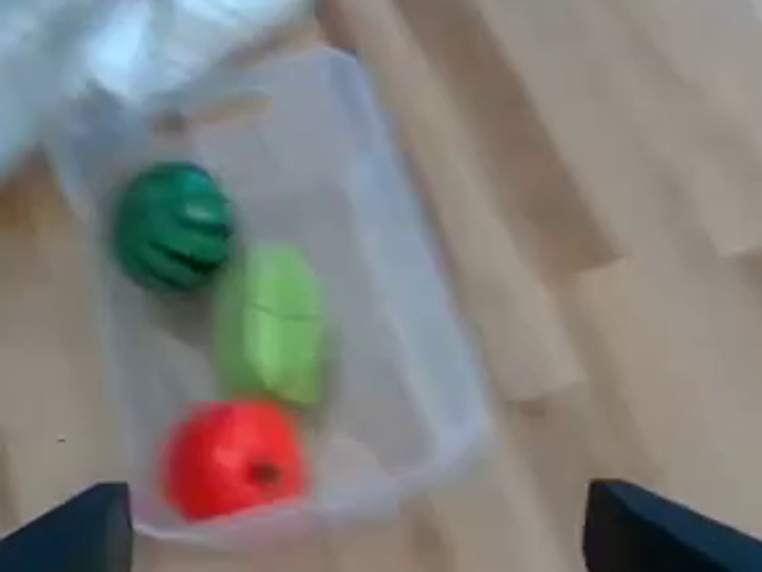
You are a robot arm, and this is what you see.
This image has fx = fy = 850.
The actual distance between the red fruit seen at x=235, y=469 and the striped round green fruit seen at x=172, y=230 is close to 4.4 inches.
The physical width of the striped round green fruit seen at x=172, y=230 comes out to 2.1 inches.
